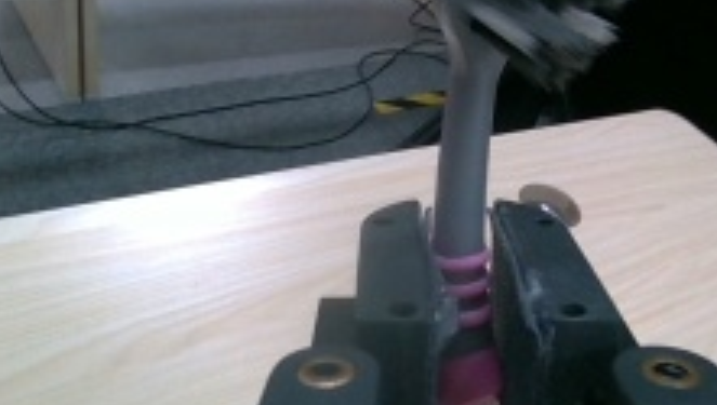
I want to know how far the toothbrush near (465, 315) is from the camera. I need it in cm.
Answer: In camera coordinates, the toothbrush near (465, 315) has a depth of 9.4cm.
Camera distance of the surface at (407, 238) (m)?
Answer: The surface at (407, 238) appears at a camera distance of 0.095m.
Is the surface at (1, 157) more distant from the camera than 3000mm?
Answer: no
